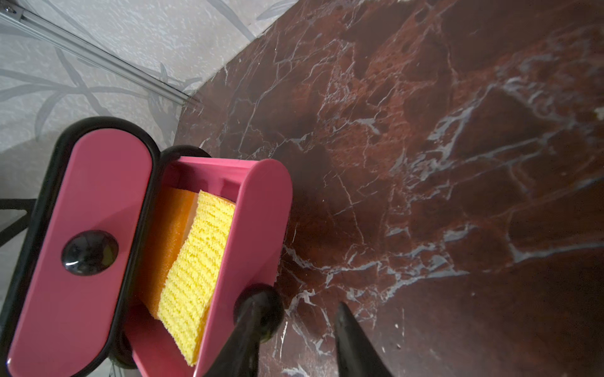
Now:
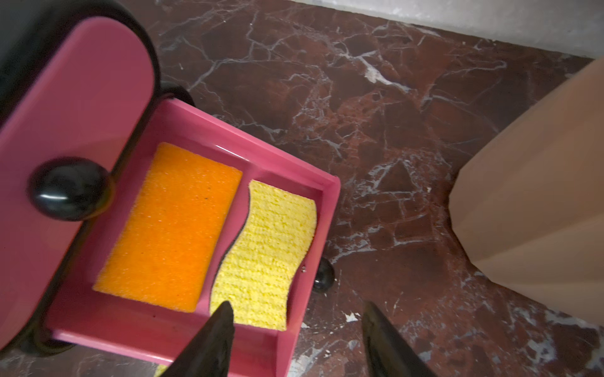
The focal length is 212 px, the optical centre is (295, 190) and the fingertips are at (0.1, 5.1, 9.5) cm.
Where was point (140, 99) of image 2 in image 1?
[141, 171]
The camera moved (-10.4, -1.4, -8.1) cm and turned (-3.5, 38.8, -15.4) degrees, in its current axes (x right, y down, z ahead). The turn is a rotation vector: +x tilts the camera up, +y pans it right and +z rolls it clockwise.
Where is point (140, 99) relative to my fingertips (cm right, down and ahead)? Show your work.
In image 1: (141, 171)
Lens distortion: small
Corrected for the turn = (141, 171) rotated by (3.5, -38.8, 15.4) degrees = (-437, -65)
Shift in x = -437 − 140 = -577 px
Pixels from centre = -437 − 295 = -732 px
Depth = (focal length × move right − pixels from centre × move ahead) / shift = (212 × (-10.4) − (-732) × (-8.1)) / (-577) = (-2204.8 − 5929.2) / (-577) = -8134 / (-577) = 14.1 cm
Right of the camera ≈ -10.3 cm
Down from the camera ≈ -5.7 cm
Offset = (right, down, depth) − fingertips = (-10.3, -5.7, 14.1) − (0.1, 5.1, 9.5) = (-10.4, -10.8, 4.6) cm
Between the fingers? no
